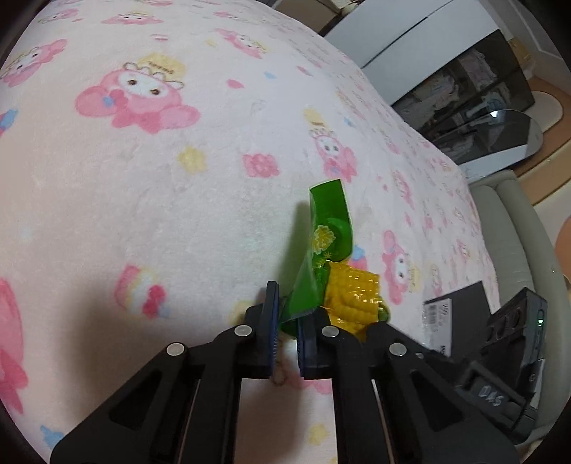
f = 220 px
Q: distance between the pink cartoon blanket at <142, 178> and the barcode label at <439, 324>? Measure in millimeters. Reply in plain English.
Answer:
The direct distance between the pink cartoon blanket at <142, 178> and the barcode label at <439, 324> works out to 361 mm.
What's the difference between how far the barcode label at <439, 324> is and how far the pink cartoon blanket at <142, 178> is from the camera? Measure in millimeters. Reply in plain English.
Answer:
Relative to the camera, the barcode label at <439, 324> is deeper than the pink cartoon blanket at <142, 178> by 144 mm.
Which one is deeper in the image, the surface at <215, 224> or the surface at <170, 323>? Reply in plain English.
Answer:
As for the surface at <170, 323> and the surface at <215, 224>, the farther away is the surface at <215, 224>.
